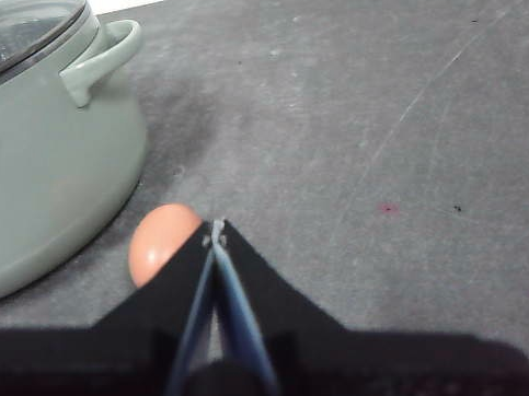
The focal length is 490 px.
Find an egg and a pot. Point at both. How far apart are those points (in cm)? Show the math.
Egg: at (164, 230), depth ≈ 27.3 cm
Pot: at (1, 134), depth ≈ 26.1 cm
Difference in the image plane ≈ 10.0 cm
Depth difference = 27.3 − 26.1 = 1.2 cm
Distance = √(difference in the image plane² + depth difference²) = √(10.0² + 1.2²) = 10.1 cm
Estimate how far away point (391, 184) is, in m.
0.308
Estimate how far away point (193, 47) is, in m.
0.597
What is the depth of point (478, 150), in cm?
31.2
